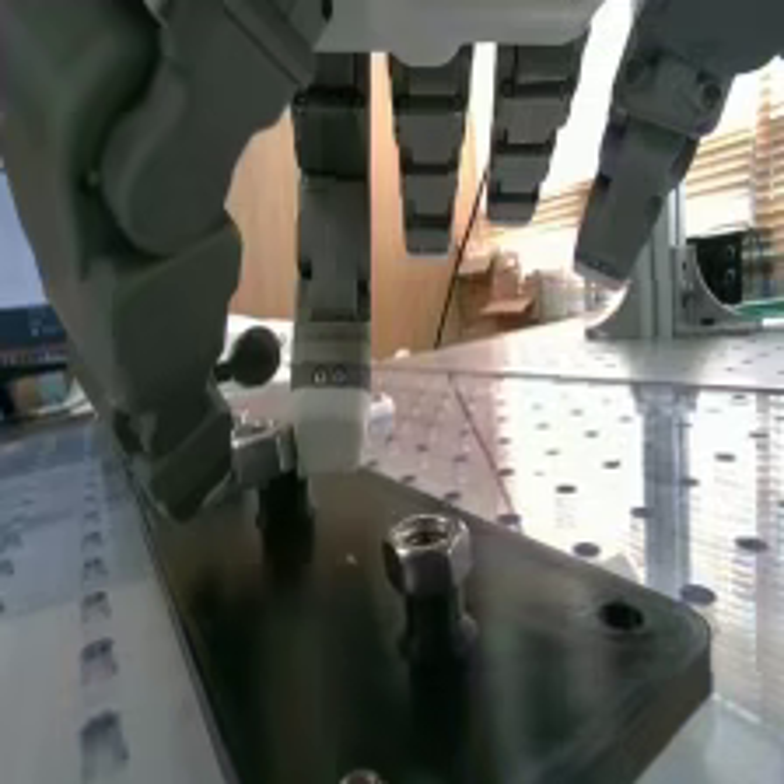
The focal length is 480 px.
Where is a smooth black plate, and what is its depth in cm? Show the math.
Position in the image: (302, 670)
Endpoints: (183, 629), (705, 629)
Apparent span = 705 - 183 = 522 px
Real span ≈ 9.0 cm
Depth = focal length · real span / apparent span = 480 · 9.0 / 522 = 8.3 cm
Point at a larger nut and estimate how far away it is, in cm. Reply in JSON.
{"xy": [421, 554], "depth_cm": 7.2}
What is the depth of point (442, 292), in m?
3.409
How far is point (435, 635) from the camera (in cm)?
7.6
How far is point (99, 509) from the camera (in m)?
0.192
